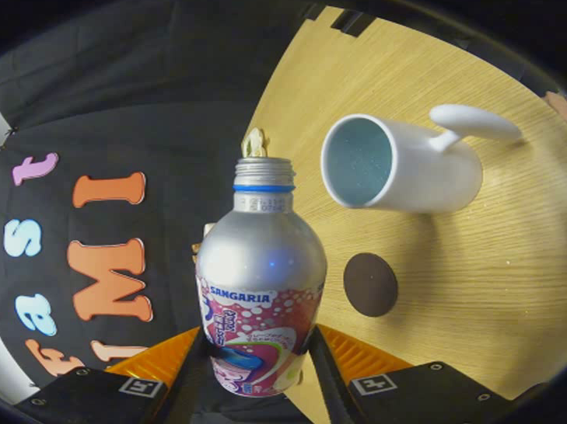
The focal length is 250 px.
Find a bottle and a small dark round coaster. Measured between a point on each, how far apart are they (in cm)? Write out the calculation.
Bottle: pixel (260, 278), depth ≈ 9.4 cm
Small dark round coaster: pixel (370, 284), depth ≈ 21.6 cm
Difference in the image plane ≈ 11.3 cm
Depth difference = 21.6 - 9.4 = 12.2 cm
Straight-line distance = √(difference in the image plane² + depth difference²) = √(11.3² + 12.2²) = 16.6 cm
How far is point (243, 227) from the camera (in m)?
0.101
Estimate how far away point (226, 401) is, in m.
0.700
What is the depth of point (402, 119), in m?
0.152
